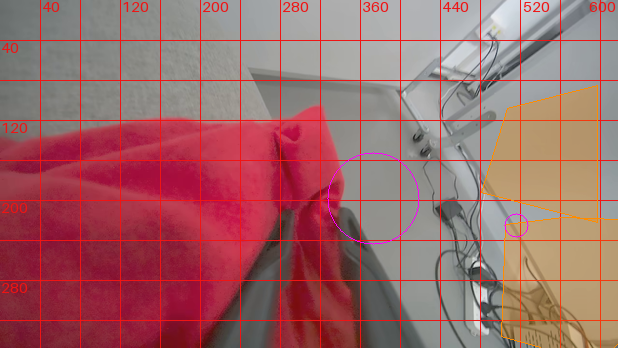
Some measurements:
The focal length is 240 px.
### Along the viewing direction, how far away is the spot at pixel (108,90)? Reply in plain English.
That's 16.4 cm.

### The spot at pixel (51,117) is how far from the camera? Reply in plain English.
That's 13.6 cm.

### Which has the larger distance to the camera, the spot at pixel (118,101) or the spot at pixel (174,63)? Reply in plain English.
It would be the spot at pixel (174,63).

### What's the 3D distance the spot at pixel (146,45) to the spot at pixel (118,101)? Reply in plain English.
Estimated: 7.8 cm.

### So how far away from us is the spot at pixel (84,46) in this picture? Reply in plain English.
I'd estimate 17.4 cm.

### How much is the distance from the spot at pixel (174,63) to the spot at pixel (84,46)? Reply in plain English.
My estimate is 6.3 cm.

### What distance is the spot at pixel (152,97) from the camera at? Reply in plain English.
18.0 cm.

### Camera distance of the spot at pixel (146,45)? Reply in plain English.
20.7 cm.

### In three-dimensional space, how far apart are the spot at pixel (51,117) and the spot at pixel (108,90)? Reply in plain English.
About 4.0 cm.

